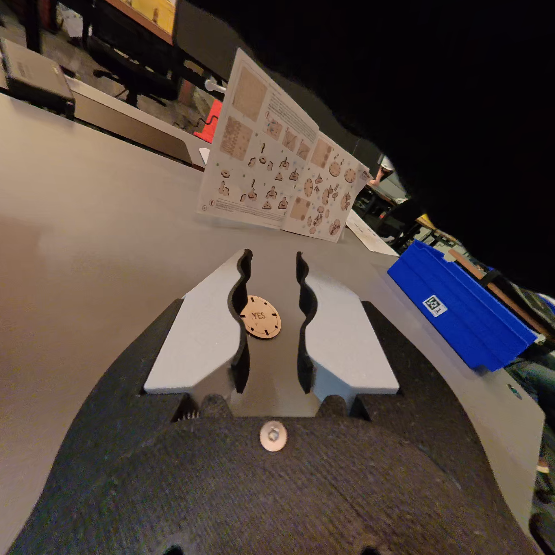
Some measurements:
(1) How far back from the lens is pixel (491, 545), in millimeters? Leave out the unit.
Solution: 38
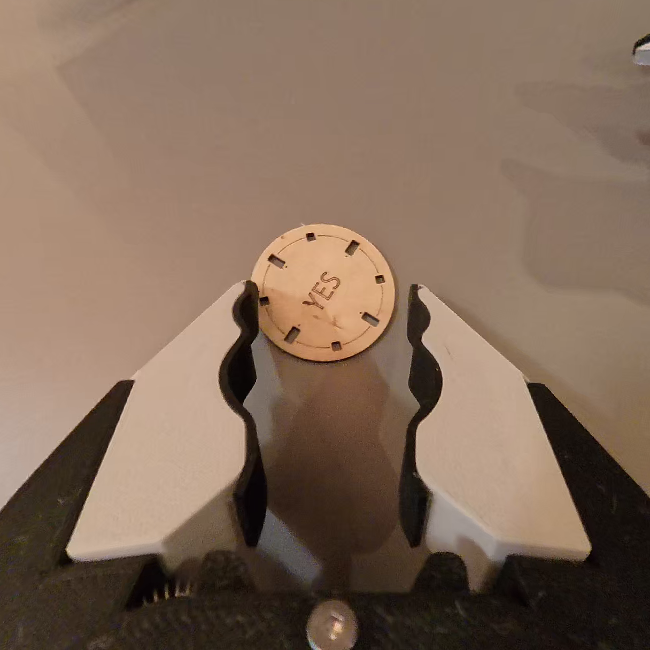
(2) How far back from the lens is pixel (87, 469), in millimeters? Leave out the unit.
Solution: 75
